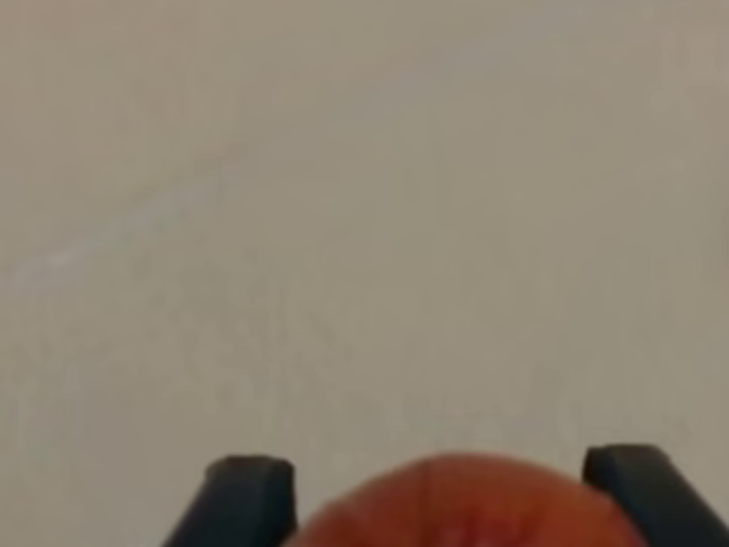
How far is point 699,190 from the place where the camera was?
0.277m

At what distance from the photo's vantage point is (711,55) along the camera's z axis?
0.287m

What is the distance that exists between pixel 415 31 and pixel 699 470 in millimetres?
109

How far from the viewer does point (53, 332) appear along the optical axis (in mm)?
292

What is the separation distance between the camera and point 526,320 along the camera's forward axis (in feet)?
0.898

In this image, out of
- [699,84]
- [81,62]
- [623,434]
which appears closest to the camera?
[623,434]

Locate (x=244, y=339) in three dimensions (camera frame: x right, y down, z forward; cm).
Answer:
(-2.3, 1.3, 28.3)

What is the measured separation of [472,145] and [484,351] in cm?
4.4

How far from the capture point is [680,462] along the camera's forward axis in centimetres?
25.9

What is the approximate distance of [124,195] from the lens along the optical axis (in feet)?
0.989

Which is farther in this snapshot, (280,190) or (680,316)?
(280,190)

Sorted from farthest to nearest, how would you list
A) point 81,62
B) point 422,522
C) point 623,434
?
point 81,62, point 623,434, point 422,522

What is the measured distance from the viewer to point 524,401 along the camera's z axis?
0.268m

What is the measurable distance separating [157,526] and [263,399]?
0.031m

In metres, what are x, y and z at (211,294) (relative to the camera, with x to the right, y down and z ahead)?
(-0.030, 0.004, 0.289)

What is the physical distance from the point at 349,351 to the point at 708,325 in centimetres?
6.8

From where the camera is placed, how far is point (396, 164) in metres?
0.292

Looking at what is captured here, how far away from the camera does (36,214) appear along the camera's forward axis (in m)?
0.304

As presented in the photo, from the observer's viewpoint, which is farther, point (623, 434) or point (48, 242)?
point (48, 242)

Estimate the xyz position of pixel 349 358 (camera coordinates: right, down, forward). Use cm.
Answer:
(-0.3, 1.6, 27.8)

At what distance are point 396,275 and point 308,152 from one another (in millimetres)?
34

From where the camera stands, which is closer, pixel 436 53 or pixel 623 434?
pixel 623 434
